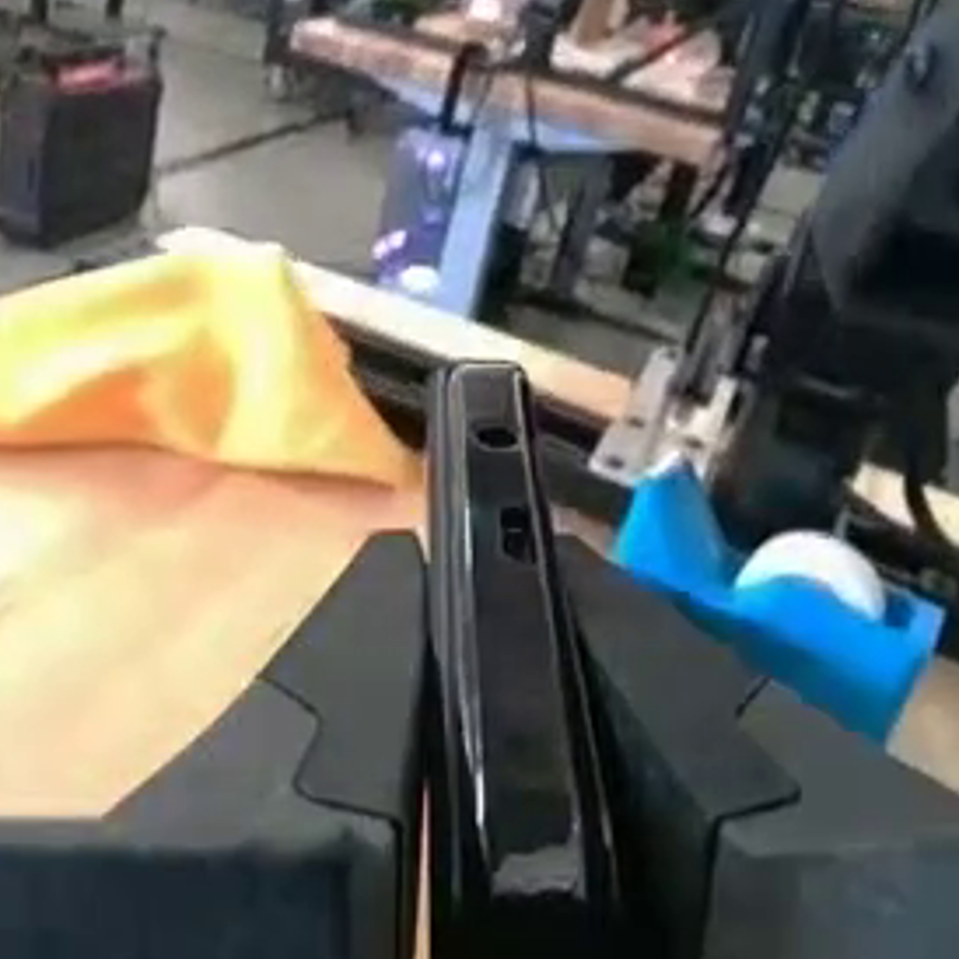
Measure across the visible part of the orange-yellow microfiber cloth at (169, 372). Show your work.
Real span ≈ 8.7 cm
Edges: (163, 446), (180, 258)
Span in the image = √((180 - 163)² + (446 - 258)²) = 189 px
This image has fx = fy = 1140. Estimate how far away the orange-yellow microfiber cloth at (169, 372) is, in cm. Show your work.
Depth = focal length · real span / span in the image = 1140 · 8.7 / 189 = 52.5 cm
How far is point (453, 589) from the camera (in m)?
0.088
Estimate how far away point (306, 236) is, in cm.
322.0
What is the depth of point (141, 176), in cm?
328.5
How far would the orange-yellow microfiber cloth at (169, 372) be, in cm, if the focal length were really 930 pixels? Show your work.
Depth = focal length · real span / span in the image = 930 · 8.7 / 189 = 42.8 cm
